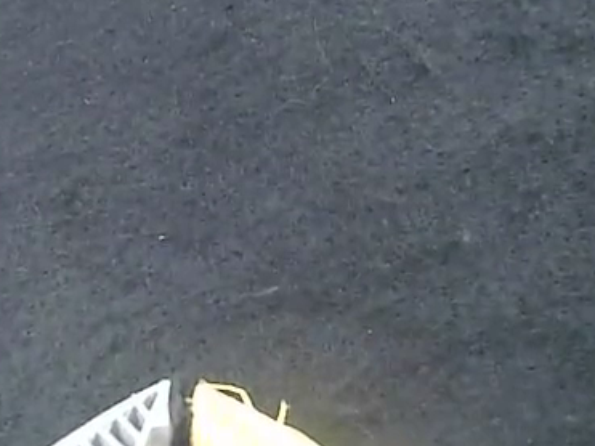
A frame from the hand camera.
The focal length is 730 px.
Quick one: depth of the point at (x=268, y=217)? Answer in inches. about 6.3 in
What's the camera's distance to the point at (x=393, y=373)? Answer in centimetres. about 14.9 cm
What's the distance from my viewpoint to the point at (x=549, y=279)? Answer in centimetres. about 15.5 cm
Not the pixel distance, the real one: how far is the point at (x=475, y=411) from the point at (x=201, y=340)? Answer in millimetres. about 56 mm
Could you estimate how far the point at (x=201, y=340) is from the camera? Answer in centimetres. about 15.3 cm
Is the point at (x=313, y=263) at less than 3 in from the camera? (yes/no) no
